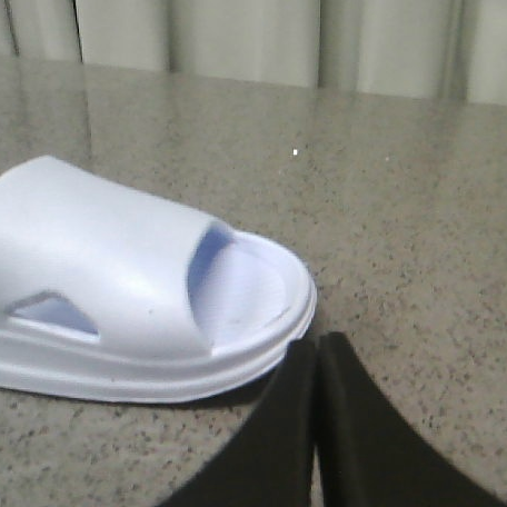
Suppose you drive the end effector forward by 0.04 m. Would you still come up short of the slipper located at (106, 290)?
Answer: Yes.
I'm aiming for the slipper located at (106, 290): left or right from here?
Answer: Left.
